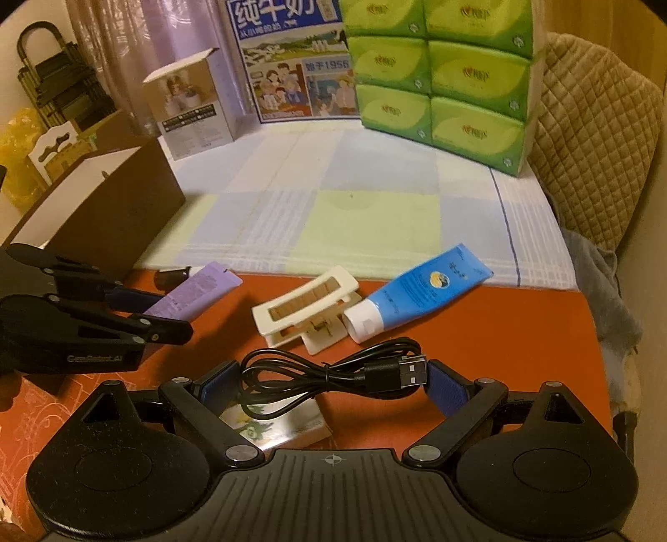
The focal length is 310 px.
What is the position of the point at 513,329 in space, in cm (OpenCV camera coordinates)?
(14.8, 3.5, 22.7)

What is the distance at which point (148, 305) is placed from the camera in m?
0.22

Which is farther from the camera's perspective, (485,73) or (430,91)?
(430,91)

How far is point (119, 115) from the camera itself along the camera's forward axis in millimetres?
905

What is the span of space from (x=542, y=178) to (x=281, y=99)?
53.8 cm

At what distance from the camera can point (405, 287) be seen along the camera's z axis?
9.91 inches

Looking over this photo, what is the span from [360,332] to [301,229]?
0.16 metres

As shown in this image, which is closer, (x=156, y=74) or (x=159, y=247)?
(x=159, y=247)

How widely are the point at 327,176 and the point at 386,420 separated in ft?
1.02

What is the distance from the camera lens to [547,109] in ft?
1.31

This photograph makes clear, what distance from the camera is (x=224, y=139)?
51.6 cm

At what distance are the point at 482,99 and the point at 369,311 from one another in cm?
29.7

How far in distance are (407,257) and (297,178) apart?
20.4 cm

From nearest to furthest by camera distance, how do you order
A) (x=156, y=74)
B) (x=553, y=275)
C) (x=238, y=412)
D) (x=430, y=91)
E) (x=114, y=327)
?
(x=114, y=327), (x=238, y=412), (x=553, y=275), (x=430, y=91), (x=156, y=74)

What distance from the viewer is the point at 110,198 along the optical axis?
0.962 feet

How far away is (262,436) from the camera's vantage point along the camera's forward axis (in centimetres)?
18.3

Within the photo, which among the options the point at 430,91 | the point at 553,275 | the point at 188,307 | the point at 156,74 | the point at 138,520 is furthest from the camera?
the point at 156,74

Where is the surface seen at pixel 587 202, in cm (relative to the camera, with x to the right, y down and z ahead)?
(56.0, -19.0, 50.3)

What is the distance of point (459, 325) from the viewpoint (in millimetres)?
239

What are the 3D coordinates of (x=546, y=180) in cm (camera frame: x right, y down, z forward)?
(43.4, -22.0, 50.2)

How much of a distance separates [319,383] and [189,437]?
0.07 metres

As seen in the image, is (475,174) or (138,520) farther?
(475,174)

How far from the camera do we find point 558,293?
237mm
